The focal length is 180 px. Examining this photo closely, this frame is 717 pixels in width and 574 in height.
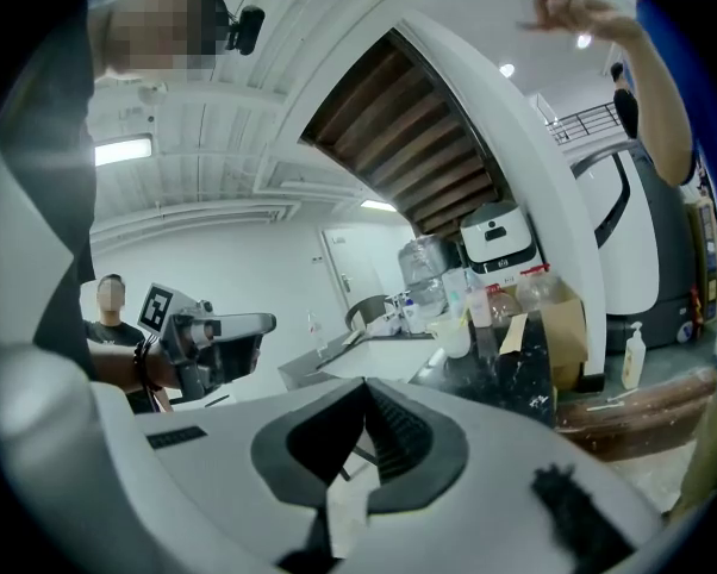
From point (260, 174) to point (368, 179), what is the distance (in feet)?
4.012

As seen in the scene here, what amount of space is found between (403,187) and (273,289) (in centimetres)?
215.7

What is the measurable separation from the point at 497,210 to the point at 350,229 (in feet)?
9.036

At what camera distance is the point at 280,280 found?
8.094 ft

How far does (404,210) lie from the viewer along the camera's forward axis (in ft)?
7.609

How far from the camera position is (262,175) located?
1622 mm

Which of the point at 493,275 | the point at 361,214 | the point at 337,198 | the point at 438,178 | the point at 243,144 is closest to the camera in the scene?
the point at 493,275

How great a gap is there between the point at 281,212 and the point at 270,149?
44.94 inches

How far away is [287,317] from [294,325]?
0.504ft

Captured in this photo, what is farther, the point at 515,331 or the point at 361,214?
the point at 361,214

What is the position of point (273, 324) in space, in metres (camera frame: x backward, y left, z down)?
(-0.210, 0.106, 0.046)

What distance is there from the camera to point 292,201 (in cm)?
234.5

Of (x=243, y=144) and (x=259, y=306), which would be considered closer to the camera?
(x=243, y=144)

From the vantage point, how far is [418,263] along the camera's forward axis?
1752 millimetres

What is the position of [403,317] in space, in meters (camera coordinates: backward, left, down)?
(-0.756, -0.193, 0.132)

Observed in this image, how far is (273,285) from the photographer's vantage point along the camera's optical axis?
238.5cm

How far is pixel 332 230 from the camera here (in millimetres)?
3212

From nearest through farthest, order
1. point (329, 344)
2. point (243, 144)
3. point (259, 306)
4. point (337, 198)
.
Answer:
1. point (329, 344)
2. point (243, 144)
3. point (259, 306)
4. point (337, 198)

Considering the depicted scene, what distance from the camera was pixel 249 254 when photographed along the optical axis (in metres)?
2.275

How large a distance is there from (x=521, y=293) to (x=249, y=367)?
131.1 centimetres

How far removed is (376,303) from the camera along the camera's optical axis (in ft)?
6.226

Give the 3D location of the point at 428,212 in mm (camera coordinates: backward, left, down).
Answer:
(-2313, -972, -1051)

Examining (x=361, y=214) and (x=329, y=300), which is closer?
(x=329, y=300)
